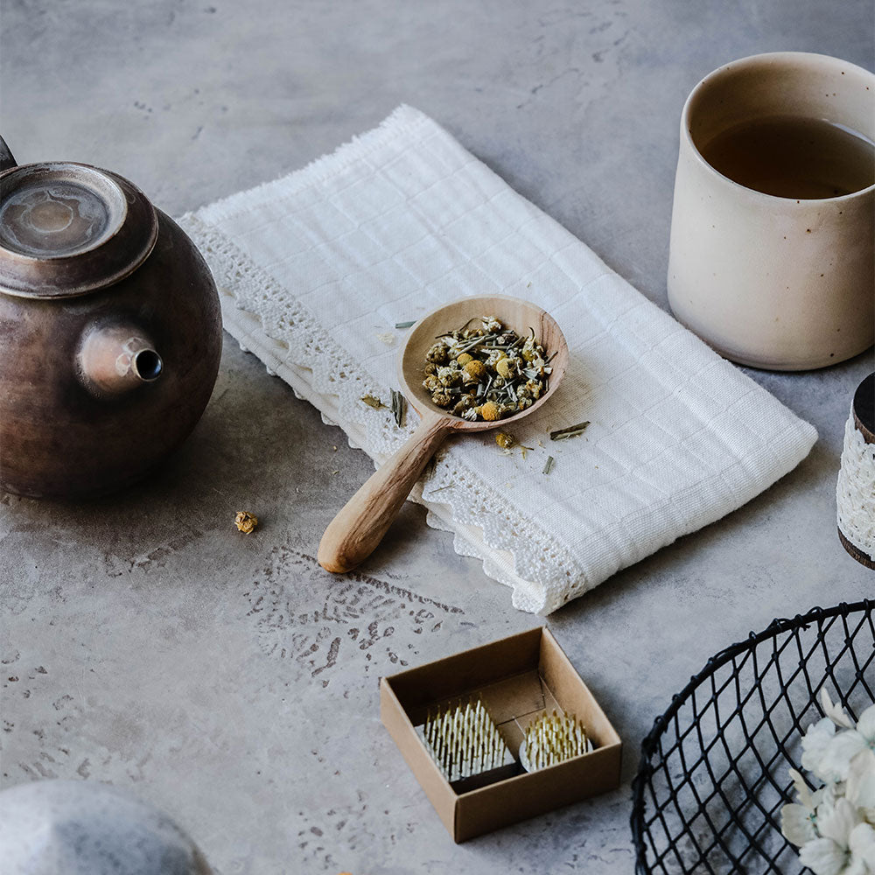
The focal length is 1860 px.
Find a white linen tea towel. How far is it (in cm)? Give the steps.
Position in the image: (493, 241)
Endpoints: (239, 193), (724, 513)
Apparent size = sqrt((724 - 239)^2 + (513 - 193)^2) = 581 px
Physical size ≈ 22.9 cm
Depth = focal length * physical size / apparent size = 1860 * 22.9 / 581 = 73.3 cm
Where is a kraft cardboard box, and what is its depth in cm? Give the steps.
Position in the image: (511, 709)
Endpoints: (380, 696), (619, 759)
Apparent size = sqrt((619 - 380)^2 + (759 - 696)^2) = 247 px
Physical size ≈ 8.4 cm
Depth = focal length * physical size / apparent size = 1860 * 8.4 / 247 = 63.3 cm
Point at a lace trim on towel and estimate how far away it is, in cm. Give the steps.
Position in the image: (380, 430)
Endpoints: (180, 220), (562, 602)
Apparent size = sqrt((562 - 180)^2 + (602 - 220)^2) = 540 px
Physical size ≈ 20.6 cm
Depth = focal length * physical size / apparent size = 1860 * 20.6 / 540 = 71.0 cm
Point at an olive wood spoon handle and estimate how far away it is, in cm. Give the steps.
Position in the image: (381, 499)
Endpoints: (326, 569), (444, 416)
Apparent size = sqrt((444 - 326)^2 + (569 - 416)^2) = 193 px
Physical size ≈ 7.0 cm
Depth = focal length * physical size / apparent size = 1860 * 7.0 / 193 = 67.5 cm
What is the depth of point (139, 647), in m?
0.66
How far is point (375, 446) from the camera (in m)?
0.70
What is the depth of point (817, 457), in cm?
72.0
